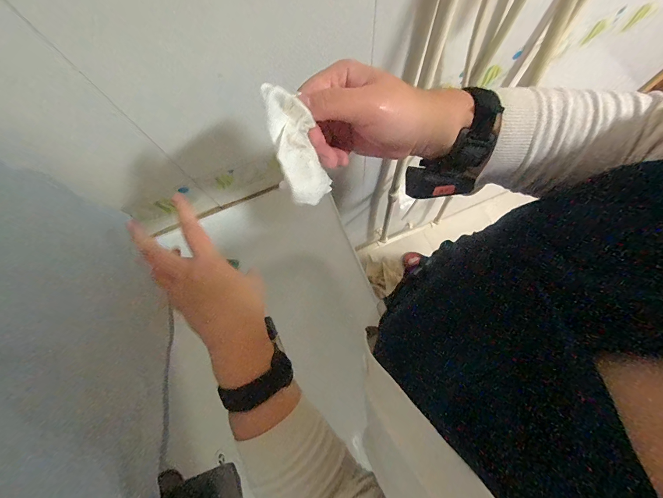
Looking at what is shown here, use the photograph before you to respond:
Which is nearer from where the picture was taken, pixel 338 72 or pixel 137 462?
pixel 338 72

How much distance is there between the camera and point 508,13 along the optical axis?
44.0 centimetres

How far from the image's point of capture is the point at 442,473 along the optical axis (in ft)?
0.589

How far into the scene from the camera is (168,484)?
35.3cm

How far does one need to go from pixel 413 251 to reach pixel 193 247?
4.050 feet

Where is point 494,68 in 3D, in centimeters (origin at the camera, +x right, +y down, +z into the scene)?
(27.8, -30.8, 52.7)

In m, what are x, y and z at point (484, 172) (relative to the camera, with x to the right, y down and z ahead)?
(0.146, -0.073, 0.295)

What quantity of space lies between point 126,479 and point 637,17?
107.2cm

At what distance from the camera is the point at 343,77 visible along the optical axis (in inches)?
9.34

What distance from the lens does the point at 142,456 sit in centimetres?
35.3

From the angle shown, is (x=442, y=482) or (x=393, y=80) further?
(x=393, y=80)

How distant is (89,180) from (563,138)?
0.512 m

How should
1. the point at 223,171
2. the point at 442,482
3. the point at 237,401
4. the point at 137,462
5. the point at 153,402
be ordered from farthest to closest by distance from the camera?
the point at 223,171, the point at 153,402, the point at 137,462, the point at 237,401, the point at 442,482

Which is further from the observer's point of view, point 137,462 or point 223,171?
point 223,171

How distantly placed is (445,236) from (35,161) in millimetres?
1384

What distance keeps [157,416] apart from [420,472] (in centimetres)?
34.5

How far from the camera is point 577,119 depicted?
0.262 m

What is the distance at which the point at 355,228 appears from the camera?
4.098ft

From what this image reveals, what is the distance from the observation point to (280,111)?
21.7cm

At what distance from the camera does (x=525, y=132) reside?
0.266m

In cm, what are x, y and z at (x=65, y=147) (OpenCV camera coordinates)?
(-30.7, -11.8, 35.6)

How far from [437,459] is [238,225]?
0.495m

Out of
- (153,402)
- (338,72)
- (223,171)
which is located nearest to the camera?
(338,72)
